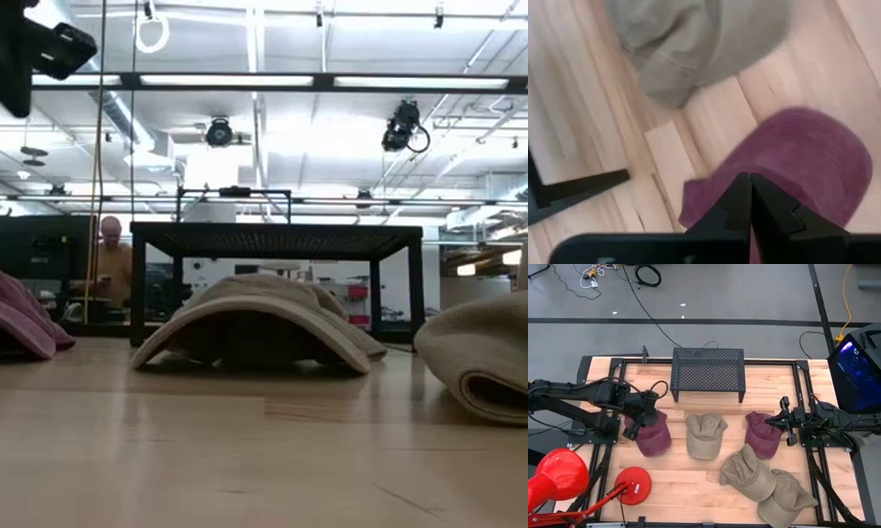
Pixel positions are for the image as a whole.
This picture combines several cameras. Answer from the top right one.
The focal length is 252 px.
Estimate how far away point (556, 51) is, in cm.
34.5
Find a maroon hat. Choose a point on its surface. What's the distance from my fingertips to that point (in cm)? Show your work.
Where the fingertips would meet: pixel (751, 185), depth ≈ 11.0 cm
Maroon hat: pixel (804, 167), depth ≈ 24.3 cm
Ahead = object depth - fingertip depth = 24.3 - 11.0 = 13.3 cm
Right of the fingertips ≈ 6.3 cm
Down from the fingertips ≈ 0.6 cm
Distance = √(ahead² + right² + down²) = √(13.3² + 6.3² + 0.6²) = 14.7 cm
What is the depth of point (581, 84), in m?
0.337
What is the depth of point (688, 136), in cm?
31.0
